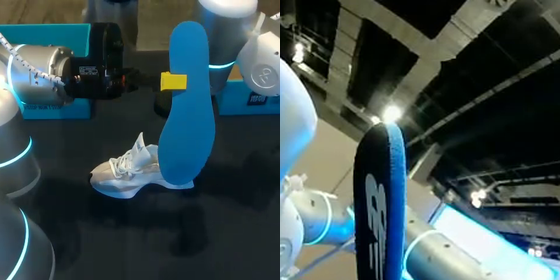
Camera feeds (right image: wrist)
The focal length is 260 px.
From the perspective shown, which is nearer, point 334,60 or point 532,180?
point 532,180

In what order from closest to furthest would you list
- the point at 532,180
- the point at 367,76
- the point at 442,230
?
the point at 442,230 → the point at 532,180 → the point at 367,76

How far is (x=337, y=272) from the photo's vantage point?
1.758 meters

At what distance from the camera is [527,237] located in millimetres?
8976

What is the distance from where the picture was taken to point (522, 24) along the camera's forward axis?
515.2cm

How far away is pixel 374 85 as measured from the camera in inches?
333.23

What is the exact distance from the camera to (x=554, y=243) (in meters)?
8.340

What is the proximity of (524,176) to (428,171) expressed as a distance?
3343mm

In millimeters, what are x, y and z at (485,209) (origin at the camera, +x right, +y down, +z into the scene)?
(2538, 2590, 9522)

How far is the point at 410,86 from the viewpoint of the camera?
25.636ft

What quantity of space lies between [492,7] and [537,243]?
832.5 cm

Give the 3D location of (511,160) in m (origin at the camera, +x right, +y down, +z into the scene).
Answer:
(2.861, 0.537, 7.742)

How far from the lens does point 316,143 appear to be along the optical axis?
2.167m

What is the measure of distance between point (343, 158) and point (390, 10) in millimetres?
5406

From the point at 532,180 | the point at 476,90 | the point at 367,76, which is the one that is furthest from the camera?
the point at 367,76

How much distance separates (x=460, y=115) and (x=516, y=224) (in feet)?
15.756

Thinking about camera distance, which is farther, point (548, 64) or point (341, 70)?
point (341, 70)

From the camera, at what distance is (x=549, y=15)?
181.54 inches

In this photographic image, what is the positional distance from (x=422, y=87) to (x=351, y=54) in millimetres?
2579

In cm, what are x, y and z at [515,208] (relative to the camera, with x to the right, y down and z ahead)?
(357.2, 235.9, 888.9)

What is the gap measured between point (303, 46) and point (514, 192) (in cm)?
902.0

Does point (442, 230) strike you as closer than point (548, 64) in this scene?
Yes

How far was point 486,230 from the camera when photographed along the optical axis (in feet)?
5.903
